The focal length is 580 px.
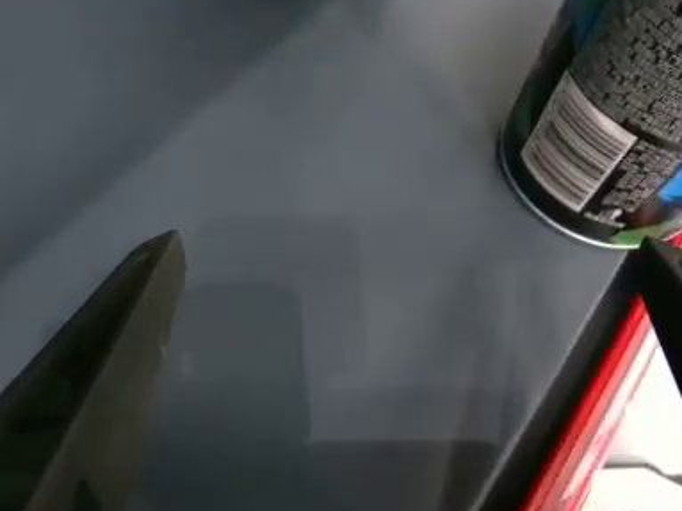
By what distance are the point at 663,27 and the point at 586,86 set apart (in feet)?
0.082

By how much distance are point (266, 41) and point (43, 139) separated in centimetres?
7.7

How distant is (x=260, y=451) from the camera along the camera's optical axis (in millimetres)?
138

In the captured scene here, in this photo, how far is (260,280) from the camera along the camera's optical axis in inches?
6.28

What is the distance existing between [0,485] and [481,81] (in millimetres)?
175

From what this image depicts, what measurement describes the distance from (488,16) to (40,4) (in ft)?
0.509

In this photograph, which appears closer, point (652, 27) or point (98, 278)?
point (652, 27)

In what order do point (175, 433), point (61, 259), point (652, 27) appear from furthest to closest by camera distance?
point (61, 259) > point (175, 433) > point (652, 27)

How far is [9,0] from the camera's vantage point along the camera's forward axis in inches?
8.16

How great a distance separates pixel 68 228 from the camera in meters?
0.166

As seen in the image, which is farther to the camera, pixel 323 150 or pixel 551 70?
pixel 323 150

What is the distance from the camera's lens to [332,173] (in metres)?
0.177

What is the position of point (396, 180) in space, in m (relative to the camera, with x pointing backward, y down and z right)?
(-0.176, -0.022, 0.017)

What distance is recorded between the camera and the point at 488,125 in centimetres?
18.7

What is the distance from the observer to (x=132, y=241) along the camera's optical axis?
0.165 meters

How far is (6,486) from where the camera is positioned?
69mm

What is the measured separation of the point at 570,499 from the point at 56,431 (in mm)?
128

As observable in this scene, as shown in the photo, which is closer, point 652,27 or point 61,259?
point 652,27

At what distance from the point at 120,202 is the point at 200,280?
0.035m

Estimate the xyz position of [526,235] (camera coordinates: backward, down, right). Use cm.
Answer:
(-16.8, -0.5, 5.4)

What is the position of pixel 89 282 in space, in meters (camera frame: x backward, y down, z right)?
(-0.159, 0.007, -0.067)

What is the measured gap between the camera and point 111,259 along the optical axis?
0.162 m

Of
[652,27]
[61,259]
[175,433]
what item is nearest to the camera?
[652,27]
